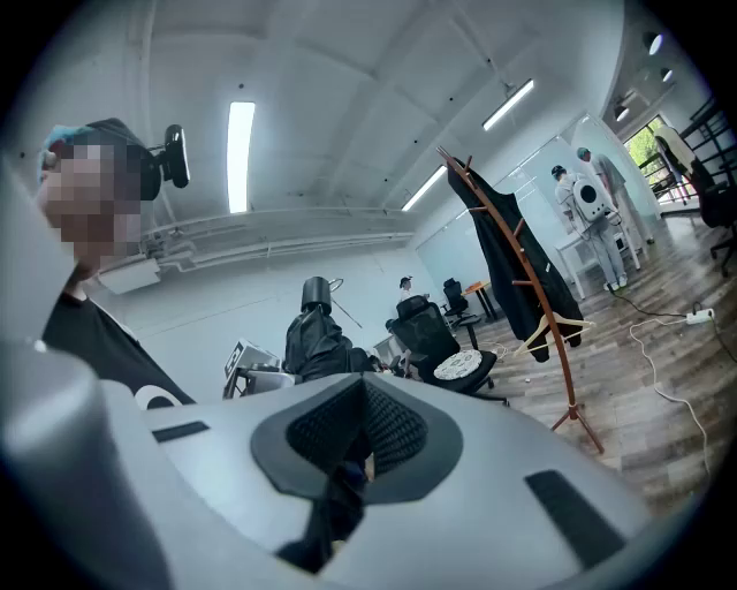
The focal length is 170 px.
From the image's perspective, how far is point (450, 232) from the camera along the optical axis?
407.7 centimetres

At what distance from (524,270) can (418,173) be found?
12.593ft

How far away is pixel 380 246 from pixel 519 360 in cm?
387.0

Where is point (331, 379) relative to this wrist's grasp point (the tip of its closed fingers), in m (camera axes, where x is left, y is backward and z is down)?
(0.015, 0.011, -0.001)

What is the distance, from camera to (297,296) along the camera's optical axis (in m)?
2.99

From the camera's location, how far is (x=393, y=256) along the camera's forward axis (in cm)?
460.6

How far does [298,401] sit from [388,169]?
168.13 inches

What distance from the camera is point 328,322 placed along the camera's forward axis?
211 mm

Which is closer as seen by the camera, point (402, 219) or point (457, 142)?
point (457, 142)

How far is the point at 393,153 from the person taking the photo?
294.9cm

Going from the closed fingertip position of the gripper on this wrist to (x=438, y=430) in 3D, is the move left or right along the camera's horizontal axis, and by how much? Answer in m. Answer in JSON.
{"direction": "right", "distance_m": 0.033}

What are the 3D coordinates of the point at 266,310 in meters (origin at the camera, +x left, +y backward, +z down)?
(1.678, -2.633, 0.298)

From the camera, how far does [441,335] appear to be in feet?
5.07

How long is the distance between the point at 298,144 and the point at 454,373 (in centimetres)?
351.1

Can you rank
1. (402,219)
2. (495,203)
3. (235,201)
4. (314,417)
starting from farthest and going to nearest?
(402,219) → (235,201) → (495,203) → (314,417)

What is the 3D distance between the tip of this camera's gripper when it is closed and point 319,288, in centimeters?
14.9

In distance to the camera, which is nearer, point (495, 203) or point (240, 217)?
point (495, 203)

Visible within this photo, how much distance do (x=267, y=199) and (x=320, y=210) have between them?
105.7cm

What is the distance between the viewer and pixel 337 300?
133.83 inches

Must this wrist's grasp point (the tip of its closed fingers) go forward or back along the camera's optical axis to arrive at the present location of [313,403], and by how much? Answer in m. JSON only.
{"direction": "back", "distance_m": 0.037}

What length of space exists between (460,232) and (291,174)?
3.90 metres

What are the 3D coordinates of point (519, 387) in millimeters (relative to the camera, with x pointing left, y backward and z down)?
(-1308, -1099, 820)

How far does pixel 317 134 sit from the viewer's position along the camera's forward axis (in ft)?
6.79

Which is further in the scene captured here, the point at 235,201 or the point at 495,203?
the point at 235,201

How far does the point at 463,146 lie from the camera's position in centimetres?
295.4

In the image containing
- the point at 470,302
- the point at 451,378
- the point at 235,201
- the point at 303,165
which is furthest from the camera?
the point at 470,302

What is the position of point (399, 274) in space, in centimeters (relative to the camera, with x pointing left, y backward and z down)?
(-80.9, -447.2, -46.4)
